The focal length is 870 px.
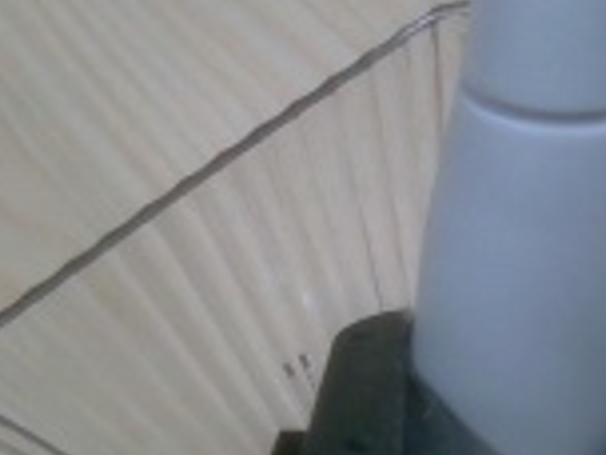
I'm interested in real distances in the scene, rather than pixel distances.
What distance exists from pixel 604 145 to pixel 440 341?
0.025 m

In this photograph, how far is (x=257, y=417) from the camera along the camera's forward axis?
0.219 meters

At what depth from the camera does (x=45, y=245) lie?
253 mm

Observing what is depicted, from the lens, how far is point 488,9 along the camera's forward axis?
7.5 centimetres

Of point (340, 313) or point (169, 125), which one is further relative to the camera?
point (169, 125)

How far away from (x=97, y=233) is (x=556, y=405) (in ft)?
0.624

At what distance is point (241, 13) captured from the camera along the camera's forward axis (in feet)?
0.935

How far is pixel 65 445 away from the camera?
0.223m

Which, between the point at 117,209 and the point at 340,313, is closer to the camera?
the point at 340,313

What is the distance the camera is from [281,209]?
9.73 inches

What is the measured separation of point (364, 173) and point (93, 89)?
0.289 ft

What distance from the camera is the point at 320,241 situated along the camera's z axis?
241 mm

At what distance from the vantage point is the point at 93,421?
22.5 cm

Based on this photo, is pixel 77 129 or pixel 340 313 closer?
pixel 340 313

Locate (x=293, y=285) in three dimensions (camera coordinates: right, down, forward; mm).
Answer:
(-2, 16, 235)

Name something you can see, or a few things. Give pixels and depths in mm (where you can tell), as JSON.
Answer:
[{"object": "clear container", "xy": [89, 341]}, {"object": "white toothbrush handle", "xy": [540, 305], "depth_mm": 78}]

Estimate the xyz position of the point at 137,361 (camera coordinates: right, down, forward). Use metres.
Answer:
(-0.042, 0.035, 0.231)
